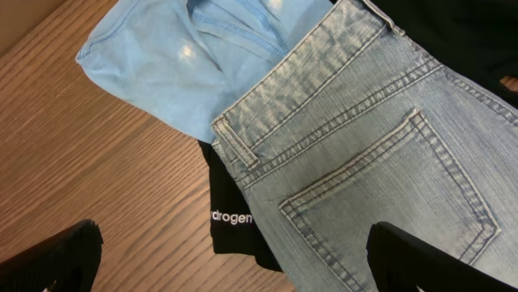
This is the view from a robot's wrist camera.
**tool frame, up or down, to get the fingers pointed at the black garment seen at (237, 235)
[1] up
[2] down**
2

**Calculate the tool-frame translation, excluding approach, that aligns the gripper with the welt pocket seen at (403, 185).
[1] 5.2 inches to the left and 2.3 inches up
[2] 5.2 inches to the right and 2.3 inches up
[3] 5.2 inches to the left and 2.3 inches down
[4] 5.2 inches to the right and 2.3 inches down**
4

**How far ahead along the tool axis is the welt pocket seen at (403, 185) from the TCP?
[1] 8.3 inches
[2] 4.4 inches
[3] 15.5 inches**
2

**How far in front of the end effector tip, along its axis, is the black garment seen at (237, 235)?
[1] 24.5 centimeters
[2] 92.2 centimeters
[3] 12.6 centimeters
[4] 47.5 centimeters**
3

